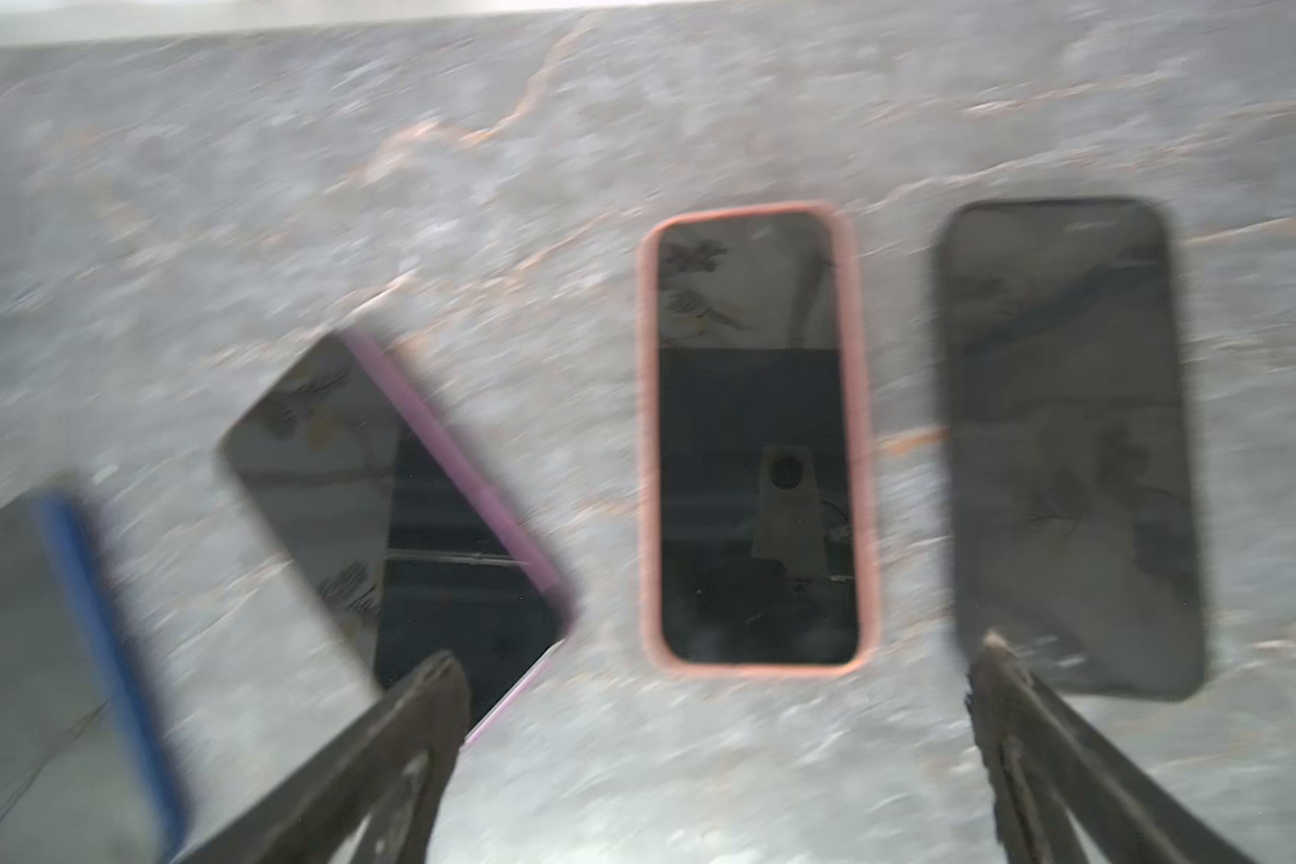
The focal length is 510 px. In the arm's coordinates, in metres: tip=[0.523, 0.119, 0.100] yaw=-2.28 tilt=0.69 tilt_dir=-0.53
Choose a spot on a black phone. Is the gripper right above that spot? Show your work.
Black phone: pixel (1072, 442)
Going straight down, the gripper lands at: (743, 606)
Error right in the image ≈ 0.106 m
Error up in the image ≈ 0.049 m
Image right, in the arm's axes = (cos(yaw), sin(yaw)) = (cos(-2.28), sin(-2.28)) = (-0.651, -0.759)
Image up, in the arm's axes = (-sin(yaw), cos(yaw)) = (0.759, -0.651)
Move = error right · image right + error up · image up = 0.106 · (-0.651, -0.759) + 0.049 · (0.759, -0.651) = (-0.032, -0.112) m
Target = tip + move = (0.523, 0.119) + (-0.032, -0.112) = (0.491, 0.007) m
Length of the move = √((-0.032)² + (-0.112)²) = 0.116 m
Lined up (within 0.02 m)? 0.116 ≥ 0.02, so no
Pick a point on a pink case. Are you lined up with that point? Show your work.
Pink case: pixel (755, 438)
Going straight down, the gripper lands at: (743, 606)
Error right in the image ≈ 0.005 m
Error up in the image ≈ 0.052 m
Image right, in the arm's axes = (cos(yaw), sin(yaw)) = (cos(-2.28), sin(-2.28)) = (-0.651, -0.759)
Image up, in the arm's axes = (-sin(yaw), cos(yaw)) = (0.759, -0.651)
Move = error right · image right + error up · image up = 0.005 · (-0.651, -0.759) + 0.052 · (0.759, -0.651) = (0.036, -0.038) m
Target = tip + move = (0.523, 0.119) + (0.036, -0.038) = (0.559, 0.081) m
Length of the move = √(0.036² + (-0.038)²) = 0.052 m
Lined up (within 0.02 m)? 0.052 ≥ 0.02, so no
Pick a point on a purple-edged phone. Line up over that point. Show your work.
Purple-edged phone: pixel (393, 506)
Going straight down, the gripper lands at: (743, 606)
Error right in the image ≈ -0.128 m
Error up in the image ≈ 0.031 m
Image right, in the arm's axes = (cos(yaw), sin(yaw)) = (cos(-2.28), sin(-2.28)) = (-0.651, -0.759)
Image up, in the arm's axes = (-sin(yaw), cos(yaw)) = (0.759, -0.651)
Move = error right · image right + error up · image up = -0.128 · (-0.651, -0.759) + 0.031 · (0.759, -0.651) = (0.107, 0.077) m
Target = tip + move = (0.523, 0.119) + (0.107, 0.077) = (0.630, 0.196) m
Length of the move = √(0.107² + 0.077²) = 0.132 m
Lined up already (within 0.02 m)? 0.132 ≥ 0.02, so no
